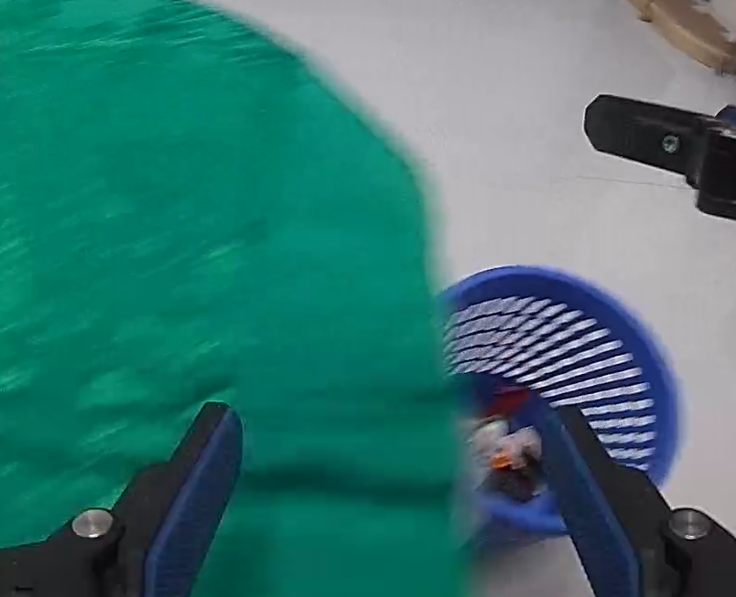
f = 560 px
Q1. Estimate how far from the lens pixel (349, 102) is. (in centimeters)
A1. ~26.7 cm

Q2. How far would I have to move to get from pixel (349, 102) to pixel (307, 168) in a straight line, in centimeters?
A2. ~5.7 cm

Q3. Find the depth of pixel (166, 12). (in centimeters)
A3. ~31.0 cm

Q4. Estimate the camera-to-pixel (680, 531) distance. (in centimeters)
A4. ~6.7 cm

